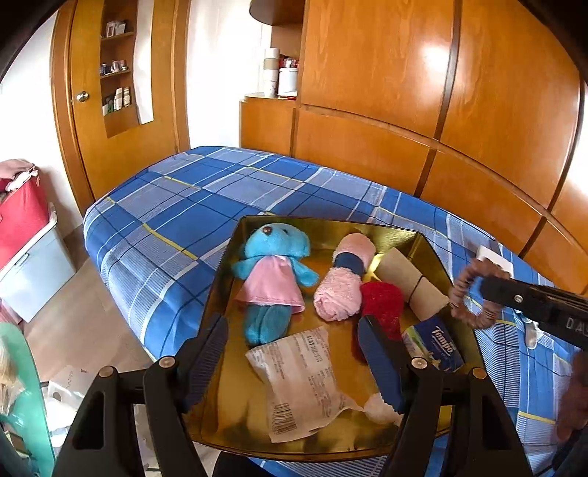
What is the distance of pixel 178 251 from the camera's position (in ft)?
0.988

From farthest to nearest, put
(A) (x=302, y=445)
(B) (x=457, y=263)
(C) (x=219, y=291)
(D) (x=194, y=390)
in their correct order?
1. (B) (x=457, y=263)
2. (C) (x=219, y=291)
3. (A) (x=302, y=445)
4. (D) (x=194, y=390)

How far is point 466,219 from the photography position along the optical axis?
1.489ft

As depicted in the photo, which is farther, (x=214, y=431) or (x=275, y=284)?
(x=275, y=284)

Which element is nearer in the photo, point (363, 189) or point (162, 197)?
point (162, 197)

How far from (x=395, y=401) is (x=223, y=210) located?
1.276ft

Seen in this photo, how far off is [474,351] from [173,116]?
6.366 feet

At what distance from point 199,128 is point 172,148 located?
0.261 metres

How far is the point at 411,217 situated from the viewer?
42.1 centimetres

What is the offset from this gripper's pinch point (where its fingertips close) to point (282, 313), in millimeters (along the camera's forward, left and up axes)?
(89, 10, -23)

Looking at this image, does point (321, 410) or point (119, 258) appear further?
point (119, 258)

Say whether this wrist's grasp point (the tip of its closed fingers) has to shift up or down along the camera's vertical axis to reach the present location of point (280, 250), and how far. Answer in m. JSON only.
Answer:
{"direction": "up", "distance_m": 0.040}

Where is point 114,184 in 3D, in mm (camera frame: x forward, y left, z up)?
(1130, 1219, 490)

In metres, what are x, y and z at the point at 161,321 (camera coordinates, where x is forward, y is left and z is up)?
(0.227, 0.155, -0.078)

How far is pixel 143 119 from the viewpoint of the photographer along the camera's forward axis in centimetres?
112.0

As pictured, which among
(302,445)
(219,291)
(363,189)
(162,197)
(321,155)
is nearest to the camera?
(302,445)

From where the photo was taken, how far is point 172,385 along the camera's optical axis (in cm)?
6.1

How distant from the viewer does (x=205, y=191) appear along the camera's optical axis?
0.439 meters

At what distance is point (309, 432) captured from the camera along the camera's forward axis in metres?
0.136

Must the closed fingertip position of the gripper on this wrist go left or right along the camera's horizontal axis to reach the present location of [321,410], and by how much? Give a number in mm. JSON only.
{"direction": "right", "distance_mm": 24}

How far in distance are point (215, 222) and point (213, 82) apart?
138.9 cm

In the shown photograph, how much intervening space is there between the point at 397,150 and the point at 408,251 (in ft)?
0.998

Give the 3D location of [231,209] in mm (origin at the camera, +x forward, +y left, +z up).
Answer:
(394, 110, 84)

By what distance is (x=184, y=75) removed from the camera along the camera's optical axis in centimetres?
112.9

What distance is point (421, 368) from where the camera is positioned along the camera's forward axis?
66mm

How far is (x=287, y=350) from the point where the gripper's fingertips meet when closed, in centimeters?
7.8

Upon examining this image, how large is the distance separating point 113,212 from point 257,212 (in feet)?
1.091
